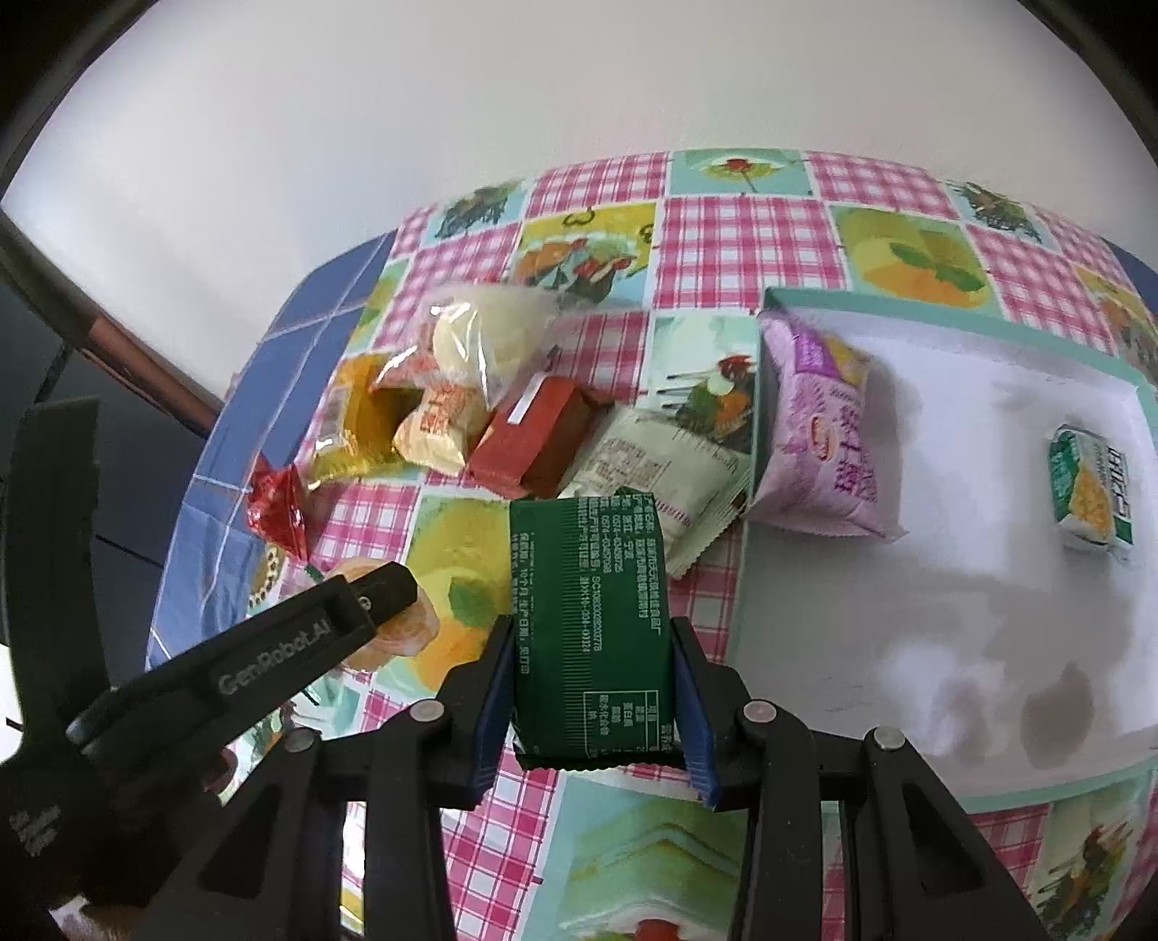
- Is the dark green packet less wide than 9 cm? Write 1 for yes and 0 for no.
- 1
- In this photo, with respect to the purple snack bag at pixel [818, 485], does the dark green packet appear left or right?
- Left.
